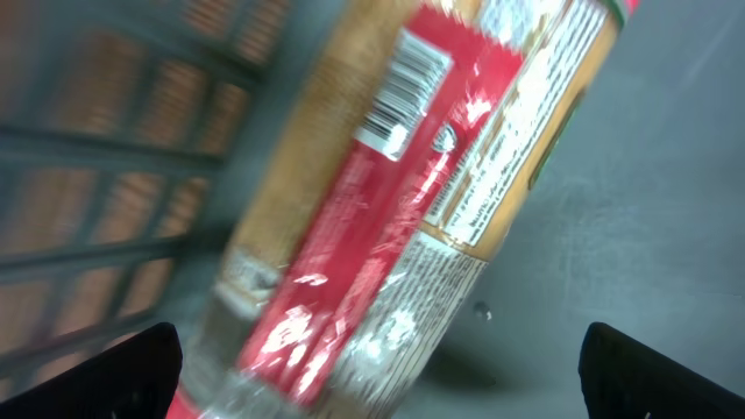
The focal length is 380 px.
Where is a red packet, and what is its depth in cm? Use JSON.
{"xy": [454, 70], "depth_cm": 10.4}
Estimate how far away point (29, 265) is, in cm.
10.3
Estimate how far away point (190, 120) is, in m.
0.125
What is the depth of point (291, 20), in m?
0.139
